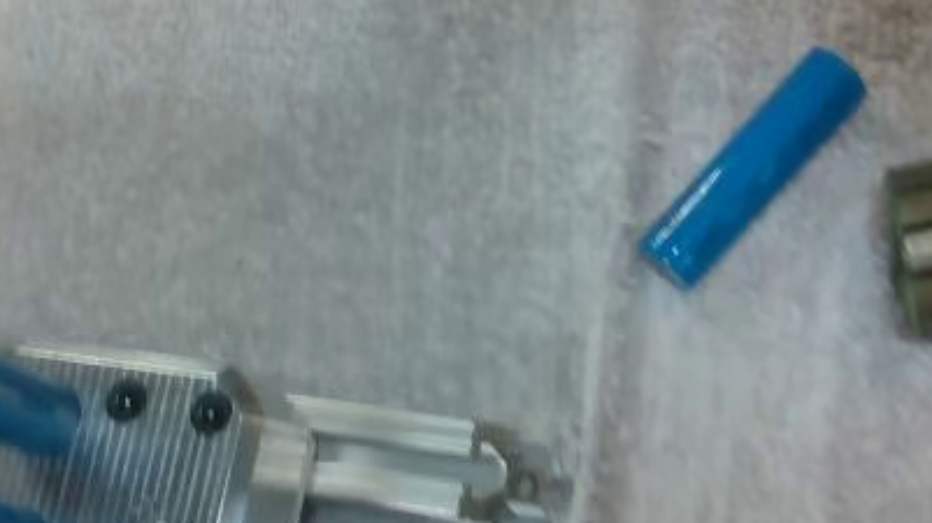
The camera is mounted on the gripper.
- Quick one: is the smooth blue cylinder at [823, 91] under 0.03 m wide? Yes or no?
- Yes.
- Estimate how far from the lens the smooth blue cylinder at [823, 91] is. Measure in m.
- Roughly 0.342 m from the viewpoint.
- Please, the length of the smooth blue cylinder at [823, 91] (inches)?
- 2.6 in or so.
